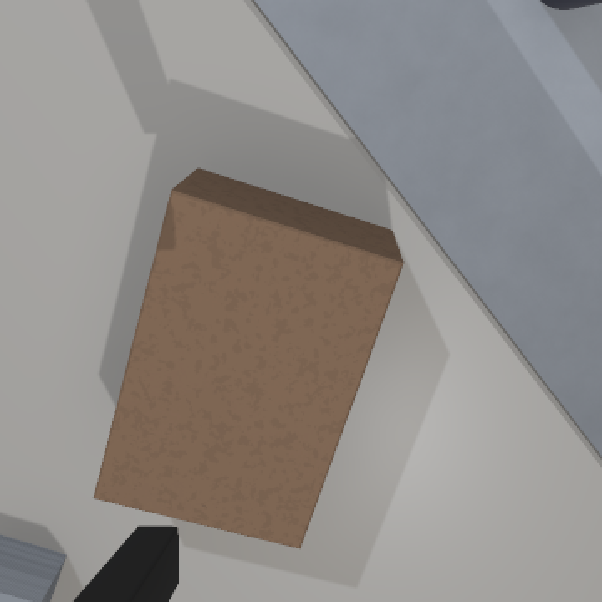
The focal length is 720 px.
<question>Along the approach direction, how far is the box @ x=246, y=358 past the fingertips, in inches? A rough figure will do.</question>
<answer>That'd be 3 in.</answer>
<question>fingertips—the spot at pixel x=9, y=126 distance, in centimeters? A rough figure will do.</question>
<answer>About 21 cm straight-line.</answer>
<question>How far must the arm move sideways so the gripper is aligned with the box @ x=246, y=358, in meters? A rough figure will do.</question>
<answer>Maybe 0.05 m to the left.</answer>
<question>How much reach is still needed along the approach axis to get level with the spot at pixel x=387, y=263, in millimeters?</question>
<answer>78 mm more.</answer>
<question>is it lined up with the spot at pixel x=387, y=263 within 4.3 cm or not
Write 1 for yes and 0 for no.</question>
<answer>0</answer>
